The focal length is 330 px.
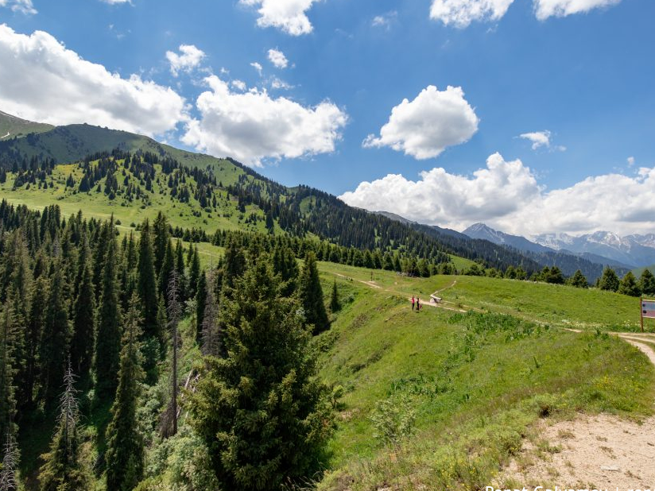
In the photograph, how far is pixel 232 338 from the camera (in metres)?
15.9

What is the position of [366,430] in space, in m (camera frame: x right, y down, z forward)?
(2.41, 11.46, 20.56)

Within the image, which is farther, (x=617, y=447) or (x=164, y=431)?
(x=164, y=431)

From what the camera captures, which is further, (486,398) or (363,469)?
(486,398)

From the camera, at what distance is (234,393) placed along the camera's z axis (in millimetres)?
14523

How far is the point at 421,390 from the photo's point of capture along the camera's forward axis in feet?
75.7

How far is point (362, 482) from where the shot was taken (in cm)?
1144

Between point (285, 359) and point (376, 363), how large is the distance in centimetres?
1777

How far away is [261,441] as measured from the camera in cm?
1439

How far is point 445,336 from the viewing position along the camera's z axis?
95.6 feet

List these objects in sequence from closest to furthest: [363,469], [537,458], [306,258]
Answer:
[537,458] → [363,469] → [306,258]

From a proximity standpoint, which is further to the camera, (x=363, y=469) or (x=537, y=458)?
(x=363, y=469)

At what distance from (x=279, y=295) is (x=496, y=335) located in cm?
1901

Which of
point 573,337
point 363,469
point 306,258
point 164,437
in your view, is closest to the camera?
point 363,469

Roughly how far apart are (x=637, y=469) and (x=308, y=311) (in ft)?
143

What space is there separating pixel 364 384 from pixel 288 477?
14.6m

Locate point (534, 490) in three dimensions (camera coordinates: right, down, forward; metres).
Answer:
(5.24, 6.21, 8.37)

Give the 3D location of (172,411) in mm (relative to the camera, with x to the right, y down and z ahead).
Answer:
(-17768, 19263, 38694)

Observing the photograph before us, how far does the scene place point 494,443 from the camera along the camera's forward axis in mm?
10667

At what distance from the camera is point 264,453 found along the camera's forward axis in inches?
552

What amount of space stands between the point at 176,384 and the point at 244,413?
3194 cm

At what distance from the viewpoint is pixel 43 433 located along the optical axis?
2108 inches

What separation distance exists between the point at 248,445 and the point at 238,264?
46228 millimetres
